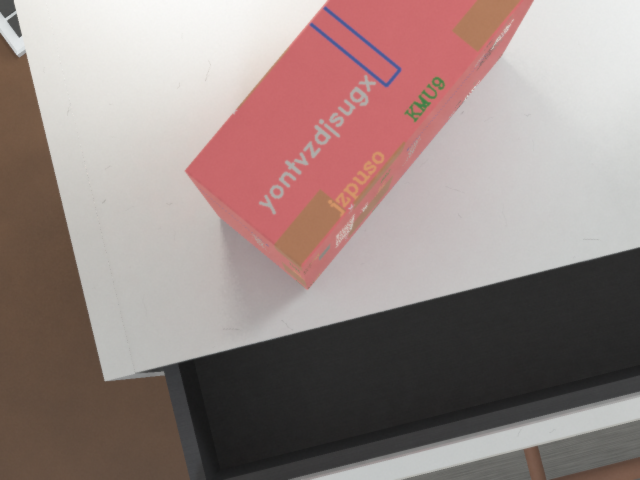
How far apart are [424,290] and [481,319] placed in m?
0.156

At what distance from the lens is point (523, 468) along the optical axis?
4.112ft

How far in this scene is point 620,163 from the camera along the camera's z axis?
81.2 cm

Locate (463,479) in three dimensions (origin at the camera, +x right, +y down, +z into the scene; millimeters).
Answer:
(109, 182, 1253)

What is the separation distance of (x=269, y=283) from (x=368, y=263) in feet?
0.163

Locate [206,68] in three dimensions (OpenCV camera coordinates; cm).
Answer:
(-5.6, -8.5, 81.7)

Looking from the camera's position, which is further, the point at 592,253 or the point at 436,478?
the point at 436,478

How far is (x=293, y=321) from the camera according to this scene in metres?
0.807

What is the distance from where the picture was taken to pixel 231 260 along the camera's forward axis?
0.810m

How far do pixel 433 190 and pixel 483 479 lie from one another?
49.2 cm

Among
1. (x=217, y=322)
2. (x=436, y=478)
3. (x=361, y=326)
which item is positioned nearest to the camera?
(x=217, y=322)

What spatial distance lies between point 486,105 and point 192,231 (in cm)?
15.8

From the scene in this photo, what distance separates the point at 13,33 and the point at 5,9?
0.019 m

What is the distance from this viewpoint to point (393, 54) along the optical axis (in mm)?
614

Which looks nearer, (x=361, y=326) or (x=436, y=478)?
(x=361, y=326)

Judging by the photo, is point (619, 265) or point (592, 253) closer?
point (592, 253)

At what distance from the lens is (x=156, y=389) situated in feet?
4.190

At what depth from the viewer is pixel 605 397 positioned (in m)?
0.847

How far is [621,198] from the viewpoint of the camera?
2.661 feet

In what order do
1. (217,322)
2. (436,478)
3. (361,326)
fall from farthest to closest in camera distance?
(436,478)
(361,326)
(217,322)

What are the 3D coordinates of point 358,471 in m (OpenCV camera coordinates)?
(0.019, 0.115, 0.819)

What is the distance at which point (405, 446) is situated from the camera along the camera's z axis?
2.773 ft

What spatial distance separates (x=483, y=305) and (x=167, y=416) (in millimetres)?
396
